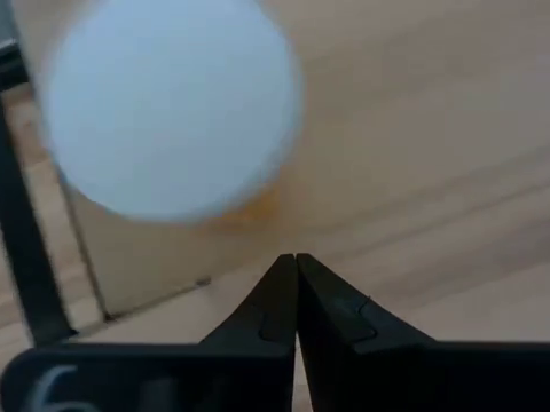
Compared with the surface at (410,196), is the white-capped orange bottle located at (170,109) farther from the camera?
No.
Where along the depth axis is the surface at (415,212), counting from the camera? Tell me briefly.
Roughly 0.270 metres from the viewpoint.
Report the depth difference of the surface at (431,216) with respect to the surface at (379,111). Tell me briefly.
Something like 0.141 metres.
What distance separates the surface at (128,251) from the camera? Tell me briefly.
Estimated at 0.125 metres.
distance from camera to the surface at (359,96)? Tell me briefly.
Somewhere near 0.129 metres.
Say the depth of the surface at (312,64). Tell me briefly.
About 0.131 metres.
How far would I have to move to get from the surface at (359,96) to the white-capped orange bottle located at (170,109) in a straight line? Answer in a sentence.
It comes to 0.087 metres.
